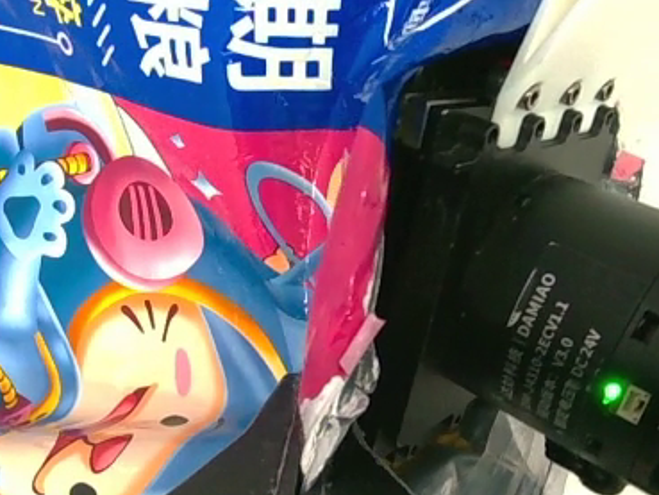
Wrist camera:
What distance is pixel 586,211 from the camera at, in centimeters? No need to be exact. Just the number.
14
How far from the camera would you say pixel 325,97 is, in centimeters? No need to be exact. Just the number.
13
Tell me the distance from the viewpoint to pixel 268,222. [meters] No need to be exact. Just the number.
0.14
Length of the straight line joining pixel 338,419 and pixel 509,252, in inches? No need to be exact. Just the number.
2
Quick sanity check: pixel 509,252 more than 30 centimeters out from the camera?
No.
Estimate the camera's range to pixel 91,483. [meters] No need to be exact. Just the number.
0.16
